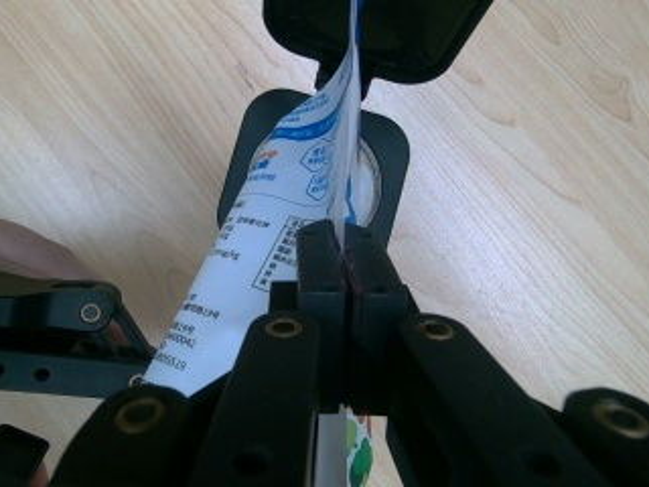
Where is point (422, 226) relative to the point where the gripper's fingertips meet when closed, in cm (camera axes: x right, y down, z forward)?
(5.8, -1.9, 16.1)

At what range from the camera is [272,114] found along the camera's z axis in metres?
0.183

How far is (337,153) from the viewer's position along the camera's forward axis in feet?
0.440

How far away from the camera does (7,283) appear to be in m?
0.106

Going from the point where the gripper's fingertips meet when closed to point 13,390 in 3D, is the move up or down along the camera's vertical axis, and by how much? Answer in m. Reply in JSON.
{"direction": "down", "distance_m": 0.028}

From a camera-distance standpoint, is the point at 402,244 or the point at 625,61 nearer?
the point at 402,244

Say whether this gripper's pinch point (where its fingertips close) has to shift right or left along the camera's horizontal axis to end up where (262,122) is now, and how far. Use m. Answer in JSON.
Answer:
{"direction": "left", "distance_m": 0.028}

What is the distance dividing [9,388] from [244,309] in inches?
2.40

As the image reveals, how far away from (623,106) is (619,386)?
0.579 feet

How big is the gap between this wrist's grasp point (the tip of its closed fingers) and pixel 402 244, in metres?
0.166

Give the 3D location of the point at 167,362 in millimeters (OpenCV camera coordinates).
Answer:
(-36, 27, 97)

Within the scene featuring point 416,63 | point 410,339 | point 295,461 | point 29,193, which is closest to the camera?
point 295,461

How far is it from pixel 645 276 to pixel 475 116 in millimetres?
148

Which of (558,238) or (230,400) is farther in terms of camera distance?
(558,238)

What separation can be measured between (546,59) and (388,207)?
0.181 metres

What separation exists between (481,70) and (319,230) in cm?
22.7

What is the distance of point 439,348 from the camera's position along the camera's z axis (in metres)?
0.070

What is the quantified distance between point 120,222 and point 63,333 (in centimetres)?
15.3

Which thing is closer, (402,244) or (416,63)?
(416,63)

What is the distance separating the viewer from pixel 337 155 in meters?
0.134

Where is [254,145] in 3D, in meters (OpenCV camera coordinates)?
(-0.029, -0.041, 0.182)

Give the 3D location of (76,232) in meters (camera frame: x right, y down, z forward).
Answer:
(-0.147, -0.007, 0.250)

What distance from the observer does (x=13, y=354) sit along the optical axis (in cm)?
10.2

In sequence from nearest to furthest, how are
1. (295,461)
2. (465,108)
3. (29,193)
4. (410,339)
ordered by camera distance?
(295,461)
(410,339)
(29,193)
(465,108)

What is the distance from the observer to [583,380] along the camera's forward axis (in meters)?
0.282

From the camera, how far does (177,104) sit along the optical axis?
0.260 meters

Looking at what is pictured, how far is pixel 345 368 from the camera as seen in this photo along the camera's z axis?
0.084 metres
